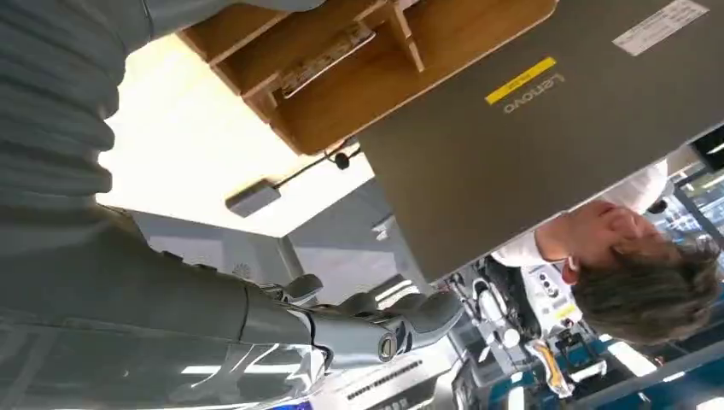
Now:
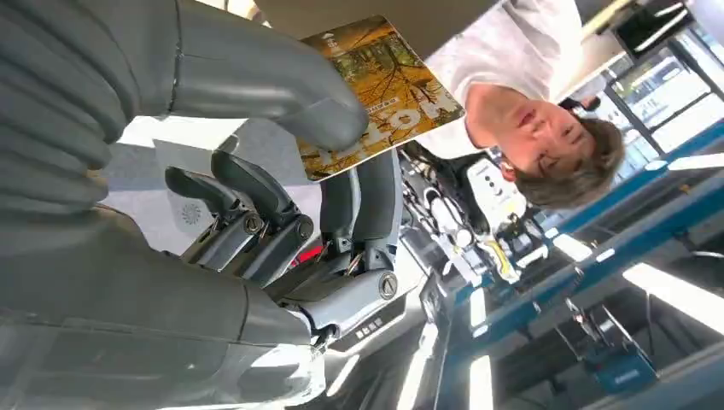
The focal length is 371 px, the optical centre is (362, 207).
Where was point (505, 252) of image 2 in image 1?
[556, 360]
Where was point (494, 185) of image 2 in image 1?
[550, 285]
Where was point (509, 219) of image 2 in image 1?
[563, 325]
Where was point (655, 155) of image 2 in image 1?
out of view
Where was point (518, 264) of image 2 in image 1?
[571, 377]
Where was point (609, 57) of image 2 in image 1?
[683, 165]
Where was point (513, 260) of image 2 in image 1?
[565, 372]
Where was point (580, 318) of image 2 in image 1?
out of view
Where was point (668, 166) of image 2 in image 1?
out of view
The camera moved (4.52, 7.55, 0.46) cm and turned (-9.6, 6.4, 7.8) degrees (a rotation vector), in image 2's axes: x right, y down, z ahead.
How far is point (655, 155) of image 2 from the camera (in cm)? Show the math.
Match in image 1: out of view, so can't triangulate
Estimated depth ≈ 406.3 cm
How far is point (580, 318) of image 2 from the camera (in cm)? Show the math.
Match in image 1: out of view, so can't triangulate
Estimated depth ≈ 200.7 cm
